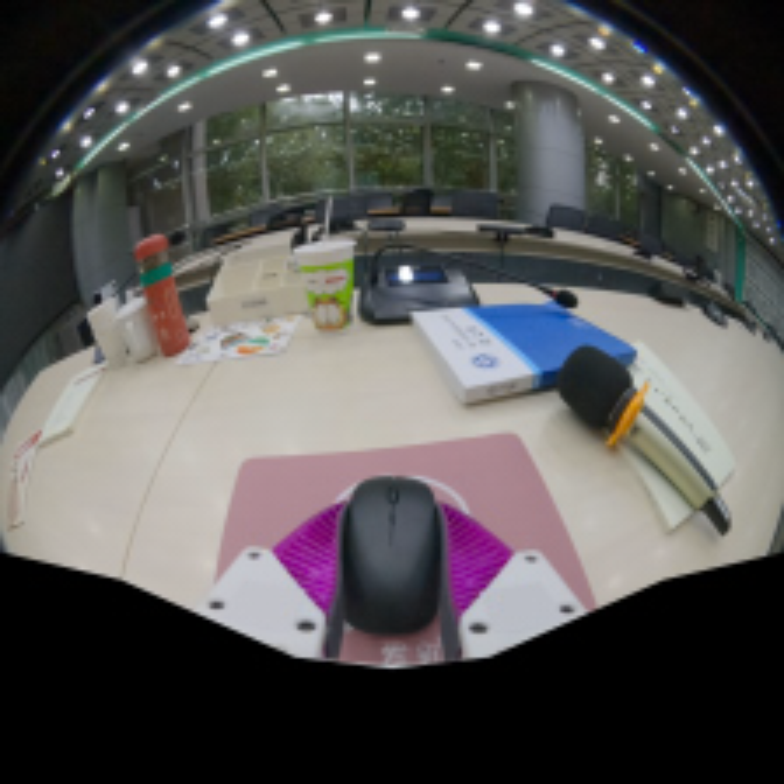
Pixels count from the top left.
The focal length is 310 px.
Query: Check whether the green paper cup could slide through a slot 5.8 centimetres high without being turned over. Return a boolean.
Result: false
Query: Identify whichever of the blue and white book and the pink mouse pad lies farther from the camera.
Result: Probably the blue and white book.
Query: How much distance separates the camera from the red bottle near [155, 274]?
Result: I'd say 36.7 centimetres.
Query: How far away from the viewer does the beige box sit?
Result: I'd say 53.8 centimetres.
